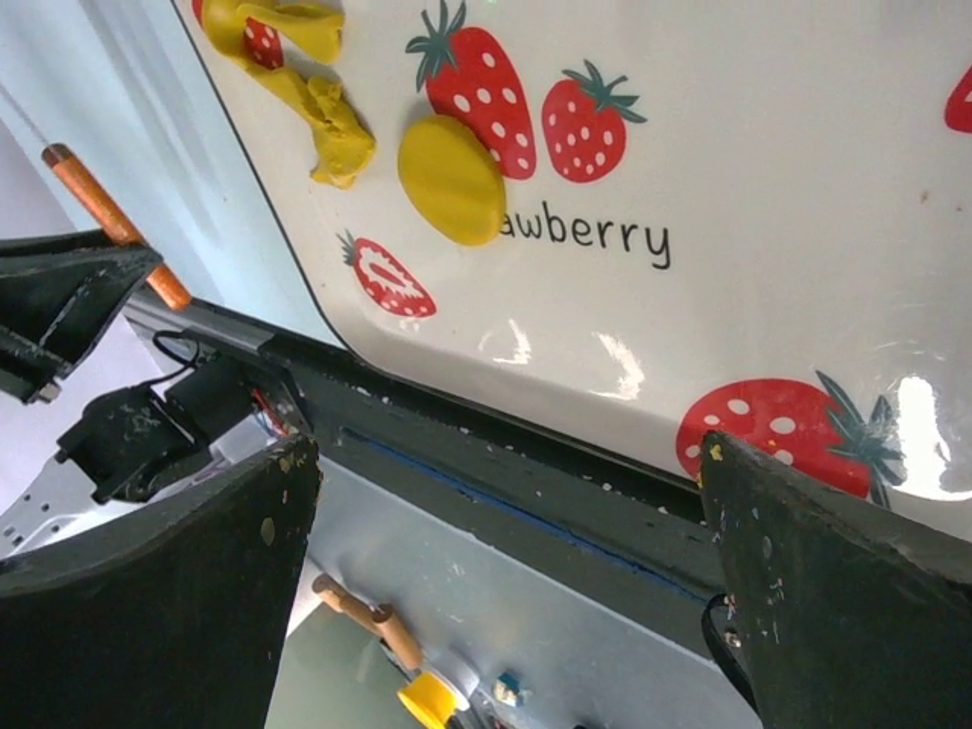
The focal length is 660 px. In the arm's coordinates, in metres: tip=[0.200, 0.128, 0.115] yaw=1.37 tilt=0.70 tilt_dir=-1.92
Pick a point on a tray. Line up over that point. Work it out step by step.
Tray: pixel (828, 269)
Where the gripper would land: (715, 244)
Gap right in the image ≈ 0.034 m
Gap up in the image ≈ 0.006 m, after correcting for the viewing angle (in raw pixels, the point is below the landing spot)
Image right, in the arm's axes = (cos(yaw), sin(yaw)) = (cos(1.37), sin(1.37)) = (0.199, 0.980)
Image up, in the arm's axes = (-sin(yaw), cos(yaw)) = (-0.980, 0.199)
Move = gap right × image right + gap up × image up = 0.034 × (0.199, 0.980) + 0.006 × (-0.980, 0.199) = (0.001, 0.035) m
Goal = tip + move = (0.200, 0.128) + (0.001, 0.035) = (0.201, 0.163) m
Distance to move = √(0.001² + 0.035²) = 0.035 m
Already lined up (within 0.02 m)? 0.035 ≥ 0.02, so no
